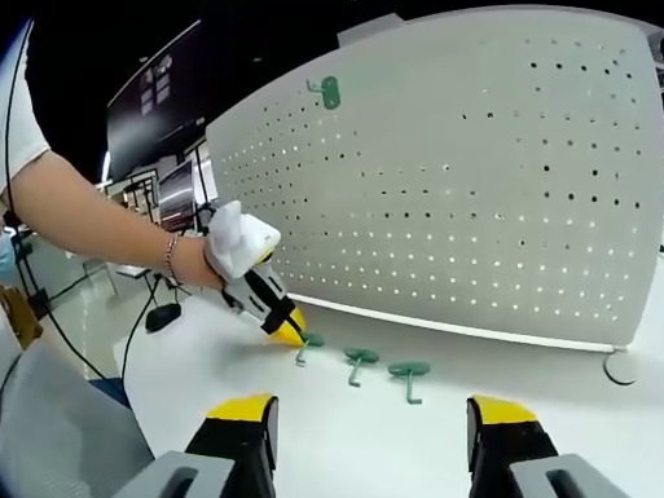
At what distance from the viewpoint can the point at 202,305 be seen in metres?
0.57

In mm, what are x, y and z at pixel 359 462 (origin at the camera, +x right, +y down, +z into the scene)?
(17, 179, 179)

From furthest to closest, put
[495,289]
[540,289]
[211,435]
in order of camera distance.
[495,289], [540,289], [211,435]

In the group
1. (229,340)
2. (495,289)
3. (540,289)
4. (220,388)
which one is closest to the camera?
(540,289)

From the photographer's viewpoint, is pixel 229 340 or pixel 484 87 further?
pixel 229 340

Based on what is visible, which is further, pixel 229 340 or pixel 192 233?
pixel 192 233

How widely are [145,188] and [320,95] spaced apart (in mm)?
4673

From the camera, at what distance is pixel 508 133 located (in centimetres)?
20.3

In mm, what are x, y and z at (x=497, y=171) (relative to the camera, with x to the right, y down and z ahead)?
(157, -79, 223)

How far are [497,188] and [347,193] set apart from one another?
0.18 meters

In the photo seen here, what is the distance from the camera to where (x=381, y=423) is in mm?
215

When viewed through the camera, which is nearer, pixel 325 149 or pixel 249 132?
pixel 325 149

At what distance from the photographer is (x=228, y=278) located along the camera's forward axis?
0.999 feet

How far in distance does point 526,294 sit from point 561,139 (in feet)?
0.56

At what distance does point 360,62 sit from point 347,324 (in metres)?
0.35

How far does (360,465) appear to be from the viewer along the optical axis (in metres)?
0.18

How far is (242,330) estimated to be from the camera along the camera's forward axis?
43.5 cm

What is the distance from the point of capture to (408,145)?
10.74 inches

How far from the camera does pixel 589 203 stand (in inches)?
6.66

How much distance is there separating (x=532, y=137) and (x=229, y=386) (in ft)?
1.44

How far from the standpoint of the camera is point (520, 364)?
22.8 cm

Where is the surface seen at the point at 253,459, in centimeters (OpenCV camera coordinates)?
(-2.7, 6.3, 6.3)

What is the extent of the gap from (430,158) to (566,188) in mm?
144
